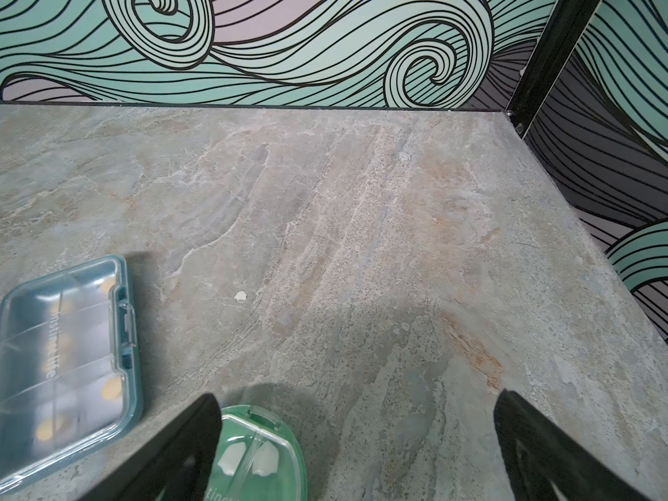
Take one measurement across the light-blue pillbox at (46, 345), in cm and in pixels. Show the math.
Actual size ≈ 11.8 cm
Opposite edges: (41, 277), (57, 470)
Size in the image = √((57 − 41)² + (470 − 277)²) = 194 px
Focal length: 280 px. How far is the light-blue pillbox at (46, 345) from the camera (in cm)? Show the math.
Distance = focal length × actual size / size in the image = 280 × 11.8 / 194 = 17.0 cm
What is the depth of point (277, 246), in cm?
23.9
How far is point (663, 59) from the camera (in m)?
0.26
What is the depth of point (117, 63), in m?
0.35
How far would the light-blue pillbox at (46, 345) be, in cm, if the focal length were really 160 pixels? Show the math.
Distance = focal length × actual size / size in the image = 160 × 11.8 / 194 = 9.7 cm
